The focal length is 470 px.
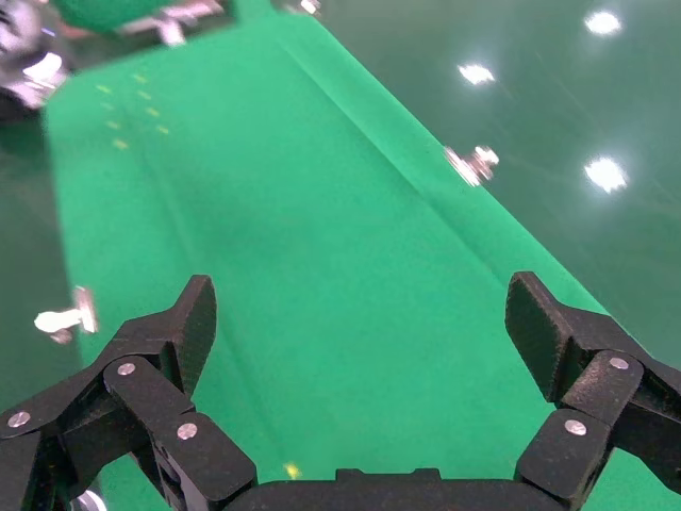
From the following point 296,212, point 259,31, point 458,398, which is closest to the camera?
point 458,398

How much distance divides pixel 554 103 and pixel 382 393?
551mm

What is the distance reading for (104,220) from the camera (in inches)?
28.56

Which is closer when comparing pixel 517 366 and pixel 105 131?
pixel 517 366

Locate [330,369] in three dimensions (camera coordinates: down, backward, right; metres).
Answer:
(0.133, -0.539, -0.012)

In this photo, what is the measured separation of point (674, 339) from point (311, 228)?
460 millimetres

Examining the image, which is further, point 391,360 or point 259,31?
point 259,31

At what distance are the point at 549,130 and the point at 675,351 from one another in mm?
370

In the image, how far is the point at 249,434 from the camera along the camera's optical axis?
1.659 feet

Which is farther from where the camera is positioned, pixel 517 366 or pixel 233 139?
pixel 233 139

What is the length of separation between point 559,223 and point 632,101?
28.5 cm

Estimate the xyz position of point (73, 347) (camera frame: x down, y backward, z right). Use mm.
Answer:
(120, -592, -346)

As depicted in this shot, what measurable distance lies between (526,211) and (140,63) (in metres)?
0.857

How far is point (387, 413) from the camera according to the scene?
1.650 ft

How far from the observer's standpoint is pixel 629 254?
1.893 feet

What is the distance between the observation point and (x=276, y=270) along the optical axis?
2.073ft

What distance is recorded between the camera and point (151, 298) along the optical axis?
2.043 ft

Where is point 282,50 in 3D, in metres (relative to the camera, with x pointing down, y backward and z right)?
(-0.418, -0.946, -0.119)

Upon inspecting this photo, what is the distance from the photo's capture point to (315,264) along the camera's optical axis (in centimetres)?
63.0

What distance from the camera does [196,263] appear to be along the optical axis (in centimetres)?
65.6

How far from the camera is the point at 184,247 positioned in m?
0.676

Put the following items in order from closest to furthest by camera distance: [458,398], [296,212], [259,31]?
[458,398], [296,212], [259,31]

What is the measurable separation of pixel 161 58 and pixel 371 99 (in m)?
0.500
